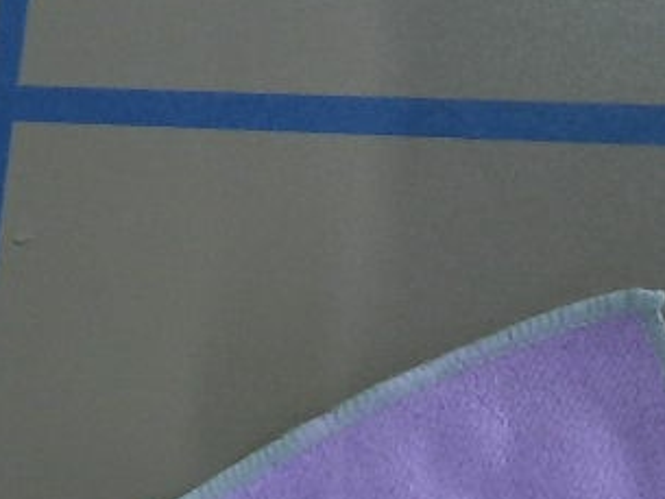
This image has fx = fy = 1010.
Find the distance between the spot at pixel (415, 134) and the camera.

10.2 in

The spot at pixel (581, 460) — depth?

9.2 in

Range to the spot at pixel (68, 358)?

10.8 in

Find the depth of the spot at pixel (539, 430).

9.4 in

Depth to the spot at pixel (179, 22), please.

11.1 in

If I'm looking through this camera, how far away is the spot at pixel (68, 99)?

11.3 in

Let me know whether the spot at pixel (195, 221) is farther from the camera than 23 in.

no

